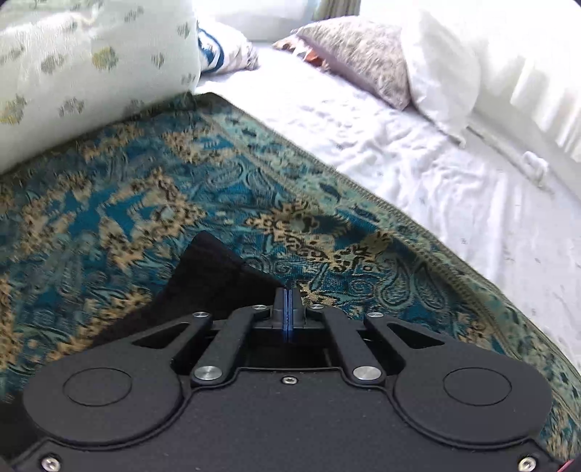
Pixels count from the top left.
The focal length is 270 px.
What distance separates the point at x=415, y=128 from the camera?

55.9 cm.

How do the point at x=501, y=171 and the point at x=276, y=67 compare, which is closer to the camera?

The point at x=501, y=171.

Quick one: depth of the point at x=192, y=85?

44.7 cm.

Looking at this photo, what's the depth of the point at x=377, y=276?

22.7 cm.

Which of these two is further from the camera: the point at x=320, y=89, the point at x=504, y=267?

The point at x=320, y=89.

